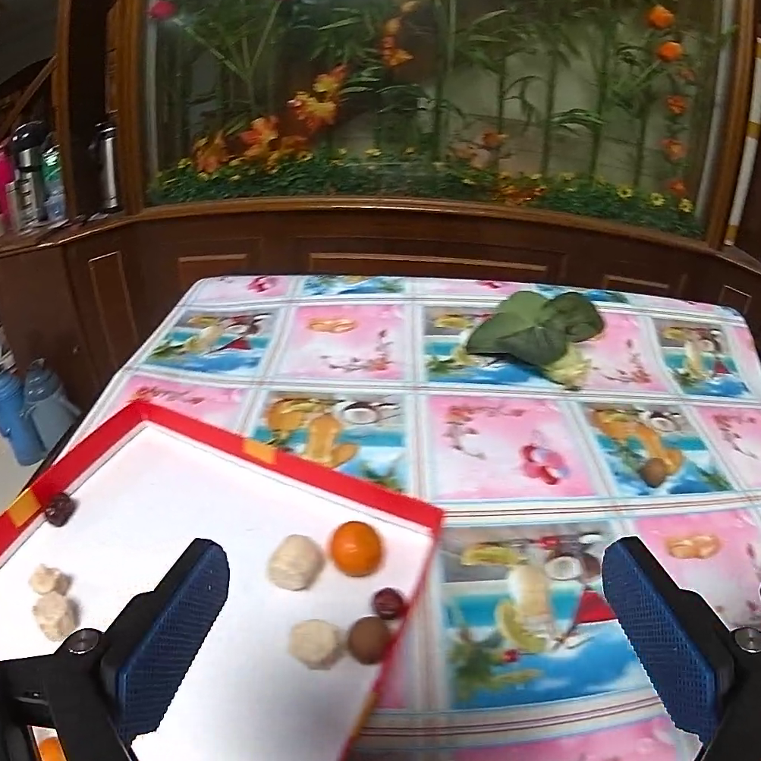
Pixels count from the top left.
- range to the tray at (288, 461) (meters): 0.337
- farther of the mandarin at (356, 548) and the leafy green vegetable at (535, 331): leafy green vegetable
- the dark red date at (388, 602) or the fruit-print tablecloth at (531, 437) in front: dark red date
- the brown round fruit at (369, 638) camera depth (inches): 9.6
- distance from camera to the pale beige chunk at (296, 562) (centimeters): 27.7
